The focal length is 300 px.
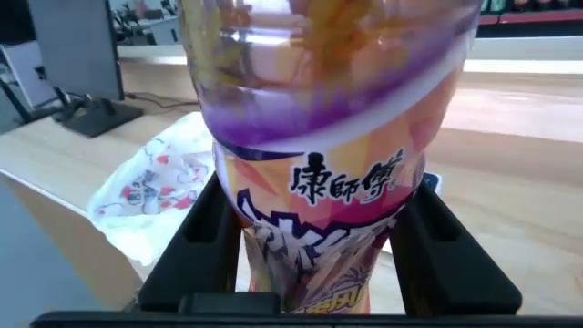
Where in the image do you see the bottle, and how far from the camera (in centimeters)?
[328,155], 6.6 centimeters

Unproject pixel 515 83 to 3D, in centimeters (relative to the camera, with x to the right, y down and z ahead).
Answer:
(38.1, -13.7, 50.7)

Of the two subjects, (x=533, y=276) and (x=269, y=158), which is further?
(x=533, y=276)

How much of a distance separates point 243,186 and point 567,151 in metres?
0.65

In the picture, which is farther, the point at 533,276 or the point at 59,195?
the point at 59,195

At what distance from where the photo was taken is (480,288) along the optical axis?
68mm

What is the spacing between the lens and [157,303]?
0.06 m

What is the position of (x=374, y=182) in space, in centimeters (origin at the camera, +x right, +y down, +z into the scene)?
(2.0, 0.5, 7.4)

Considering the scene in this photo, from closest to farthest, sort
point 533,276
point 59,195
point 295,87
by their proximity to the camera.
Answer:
point 295,87
point 533,276
point 59,195

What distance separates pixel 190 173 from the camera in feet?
2.00

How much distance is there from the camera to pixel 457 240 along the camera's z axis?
81 mm

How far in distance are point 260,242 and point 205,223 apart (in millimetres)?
18

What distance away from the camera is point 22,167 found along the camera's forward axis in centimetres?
74.3

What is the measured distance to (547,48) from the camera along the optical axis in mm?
431

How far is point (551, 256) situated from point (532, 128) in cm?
27.5

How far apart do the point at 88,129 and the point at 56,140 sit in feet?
0.30

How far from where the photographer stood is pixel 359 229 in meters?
0.08

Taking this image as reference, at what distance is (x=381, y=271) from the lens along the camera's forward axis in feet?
1.20
